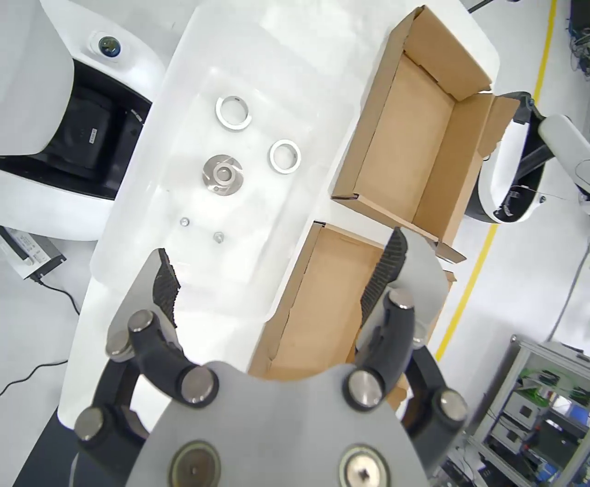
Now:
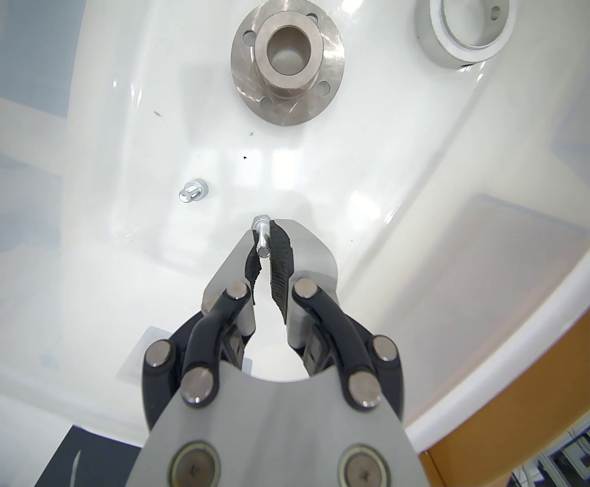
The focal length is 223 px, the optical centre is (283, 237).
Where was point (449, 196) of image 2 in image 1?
[292, 221]
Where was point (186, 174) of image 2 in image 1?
[177, 214]
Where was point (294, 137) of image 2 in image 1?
[226, 199]
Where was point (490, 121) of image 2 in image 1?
[301, 192]
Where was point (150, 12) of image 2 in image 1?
[168, 152]
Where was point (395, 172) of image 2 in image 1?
[268, 212]
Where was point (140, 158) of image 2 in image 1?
[155, 207]
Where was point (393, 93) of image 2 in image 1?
[263, 184]
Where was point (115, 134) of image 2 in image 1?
[144, 197]
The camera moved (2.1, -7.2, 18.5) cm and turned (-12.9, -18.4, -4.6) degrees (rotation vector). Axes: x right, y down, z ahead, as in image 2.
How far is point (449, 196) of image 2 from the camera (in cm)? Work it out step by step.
In image 1: (292, 221)
Lens distortion: too large to triangulate
Estimated depth ≈ 14.2 cm
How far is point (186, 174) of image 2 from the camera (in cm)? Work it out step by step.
In image 1: (177, 214)
Lens distortion: small
Without the rotation = (177, 214) rotated by (12.9, 18.4, 4.6) degrees = (257, 160)
Parallax in x = 257 - 186 = 71 px
Pixels from centre = 257 - 283 = -26 px
Depth = (focal length · move right - pixels from centre · move ahead) / parallax = (223 · 2.1 - (-26) · 18.5) / 71 = (468.3 - (-481)) / 71 = 949.3 / 71 = 13.4 cm
